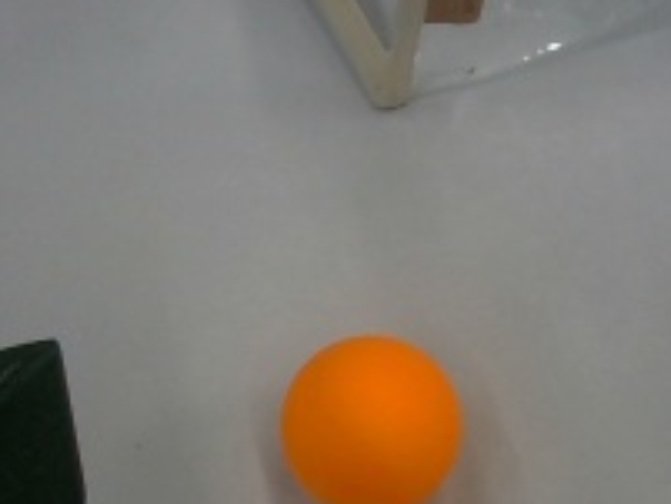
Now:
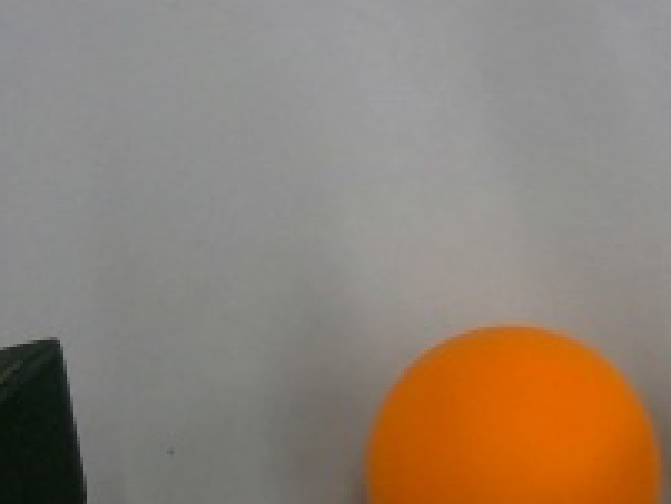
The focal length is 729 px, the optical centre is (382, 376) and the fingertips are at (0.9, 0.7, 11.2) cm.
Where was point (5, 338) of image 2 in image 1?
[5, 343]
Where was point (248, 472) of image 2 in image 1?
[196, 459]
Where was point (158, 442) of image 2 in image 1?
[128, 439]
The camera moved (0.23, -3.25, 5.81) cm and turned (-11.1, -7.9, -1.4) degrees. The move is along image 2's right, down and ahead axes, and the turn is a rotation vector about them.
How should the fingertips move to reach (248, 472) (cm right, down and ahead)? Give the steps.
Match in image 1: (196, 459)
Lens distortion: small
Corrected for the turn = (196, 459) rotated by (11.1, 7.9, 1.4) degrees = (300, 314)
Parallax in y = 314 - 472 = -158 px
Pixels from centre = 314 - 376 = -62 px
Depth = (focal length * move down - pixels from centre * move ahead) / parallax = (729 * (-3.25) - (-62) * 5.81) / (-158) = (-2369.25 - (-360.22)) / (-158) = -2009.03 / (-158) = 12.7 cm
Right of the camera = (x - centre x) * depth / focal length = (248 - 382) * 12.7 / 729 = -2.3 cm
Down from the camera = (y - centre y) * depth / focal length = (472 - 376) * 12.7 / 729 = 1.7 cm
From the fingertips = (right, down, depth) - fingertips = (-2.3, 1.7, 12.7) - (0.9, 0.7, 11.2) = (-3.2, 1.0, 1.5) cm
Between the fingers? maybe
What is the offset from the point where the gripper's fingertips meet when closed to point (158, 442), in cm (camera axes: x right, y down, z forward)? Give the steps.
Match in image 1: (128, 439)
Lens distortion: small
Corrected for the turn = (128, 439) rotated by (11.1, 7.9, 1.4) degrees = (236, 293)
Parallax in y = 293 - 442 = -149 px
Pixels from centre = 293 - 376 = -83 px
Depth = (focal length * move down - pixels from centre * move ahead) / parallax = (729 * (-3.25) - (-83) * 5.81) / (-149) = (-2369.25 - (-482.23)) / (-149) = -1887.02 / (-149) = 12.7 cm
Right of the camera = (x - centre x) * depth / focal length = (158 - 382) * 12.7 / 729 = -3.9 cm
Down from the camera = (y - centre y) * depth / focal length = (442 - 376) * 12.7 / 729 = 1.1 cm
From the fingertips = (right, down, depth) - fingertips = (-3.9, 1.1, 12.7) - (0.9, 0.7, 11.2) = (-4.8, 0.4, 1.5) cm
Between the fingers? maybe
